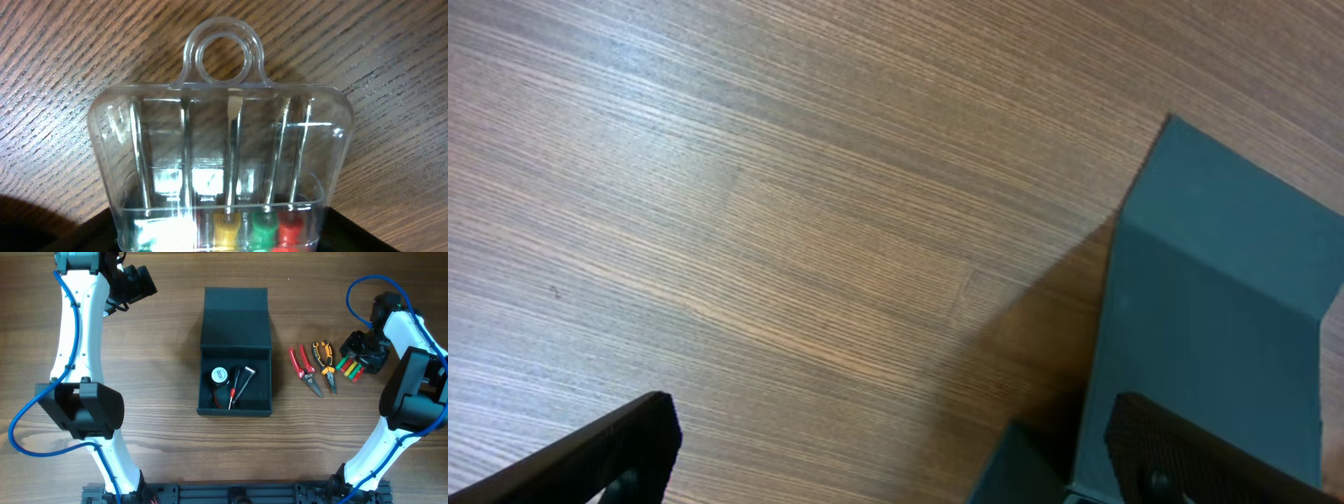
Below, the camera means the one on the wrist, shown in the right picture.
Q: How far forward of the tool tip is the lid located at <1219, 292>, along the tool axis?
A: about 214 mm
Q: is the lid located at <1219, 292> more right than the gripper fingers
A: yep
